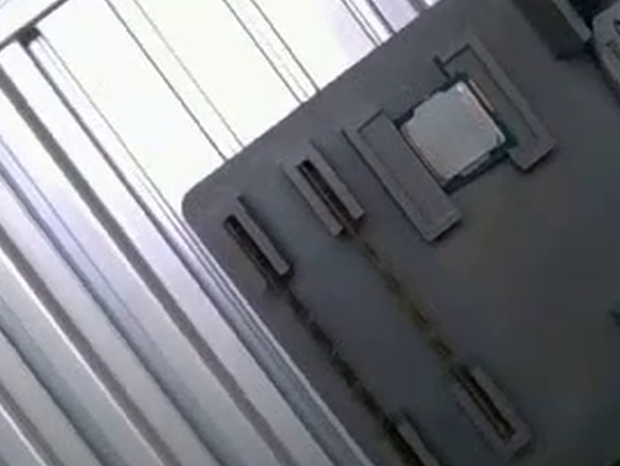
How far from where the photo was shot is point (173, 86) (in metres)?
0.376

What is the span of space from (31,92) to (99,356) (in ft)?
0.371

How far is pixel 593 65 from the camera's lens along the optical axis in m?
0.367

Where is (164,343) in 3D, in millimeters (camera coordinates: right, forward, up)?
(-61, 379, -46)

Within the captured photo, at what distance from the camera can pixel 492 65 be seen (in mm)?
357

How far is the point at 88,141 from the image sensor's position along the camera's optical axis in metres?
0.375

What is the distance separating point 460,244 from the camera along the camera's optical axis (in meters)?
0.370

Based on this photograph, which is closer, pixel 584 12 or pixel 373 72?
pixel 584 12

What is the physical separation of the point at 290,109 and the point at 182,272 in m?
0.081

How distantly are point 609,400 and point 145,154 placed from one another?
0.216 m

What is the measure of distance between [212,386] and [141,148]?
103mm

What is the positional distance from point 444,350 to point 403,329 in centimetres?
1.9

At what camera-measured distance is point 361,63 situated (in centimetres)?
36.8

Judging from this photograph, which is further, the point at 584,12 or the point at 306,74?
the point at 306,74

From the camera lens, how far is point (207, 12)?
373 millimetres

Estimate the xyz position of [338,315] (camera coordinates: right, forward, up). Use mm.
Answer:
(12, 370, -34)

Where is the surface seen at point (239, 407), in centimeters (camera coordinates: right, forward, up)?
(-2.9, 38.0, -7.3)

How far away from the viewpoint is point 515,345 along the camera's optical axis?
0.372m

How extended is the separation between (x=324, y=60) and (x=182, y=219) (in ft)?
0.288

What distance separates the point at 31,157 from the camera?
0.376 m

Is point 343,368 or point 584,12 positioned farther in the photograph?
point 343,368
